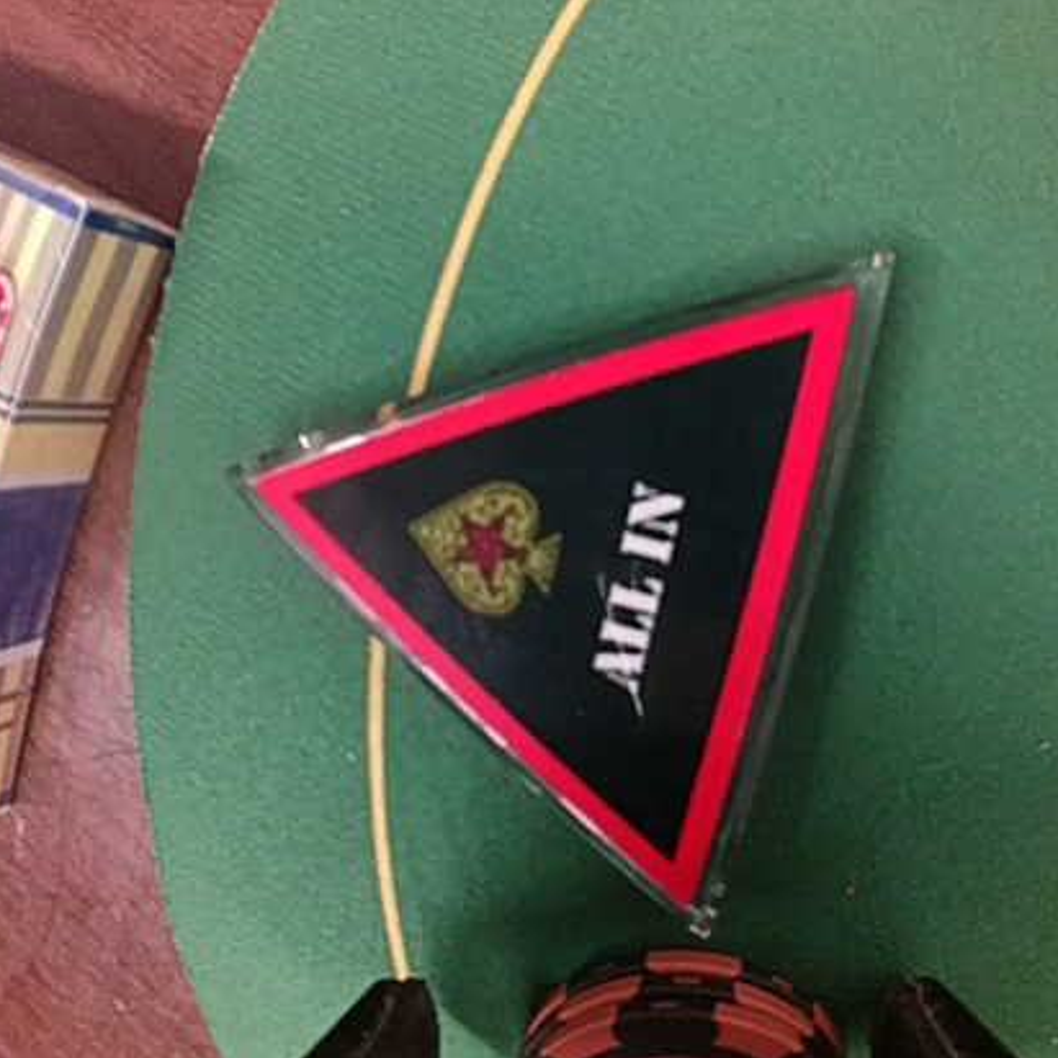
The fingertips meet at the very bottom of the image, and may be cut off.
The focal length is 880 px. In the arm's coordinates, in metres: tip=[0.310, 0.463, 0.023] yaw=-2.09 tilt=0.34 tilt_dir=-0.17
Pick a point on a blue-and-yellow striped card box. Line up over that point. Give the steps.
Blue-and-yellow striped card box: pixel (81, 256)
Spot straight below the gripper: (655, 1032)
Offset right in the image ≈ -0.058 m
Offset up in the image ≈ 0.090 m
Image right, in the arm's axes = (cos(yaw), sin(yaw)) = (cos(-2.09), sin(-2.09)) = (-0.496, -0.868)
Image up, in the arm's axes = (-sin(yaw), cos(yaw)) = (0.868, -0.496)
Move = offset right × image right + offset up × image up = -0.058 × (-0.496, -0.868) + 0.090 × (0.868, -0.496) = (0.107, 0.006) m
Goal = tip + move = (0.310, 0.463) + (0.107, 0.006) = (0.417, 0.469) m
Length of the move = √(0.107² + 0.006²) = 0.107 m
Already lined up (within 0.02 m)? 0.107 ≥ 0.02, so no
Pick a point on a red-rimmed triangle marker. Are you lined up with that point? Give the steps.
Red-rimmed triangle marker: pixel (580, 539)
Spot straight below the gripper: (655, 1032)
Offset right in the image ≈ -0.005 m
Offset up in the image ≈ 0.058 m
Image right, in the arm's axes = (cos(yaw), sin(yaw)) = (cos(-2.09), sin(-2.09)) = (-0.496, -0.868)
Image up, in the arm's axes = (-sin(yaw), cos(yaw)) = (0.868, -0.496)
Move = offset right × image right + offset up × image up = -0.005 × (-0.496, -0.868) + 0.058 × (0.868, -0.496) = (0.053, -0.024) m
Goal = tip + move = (0.310, 0.463) + (0.053, -0.024) = (0.363, 0.439) m
Length of the move = √(0.053² + (-0.024)²) = 0.058 m
Lined up (within 0.02 m)? 0.058 ≥ 0.02, so no
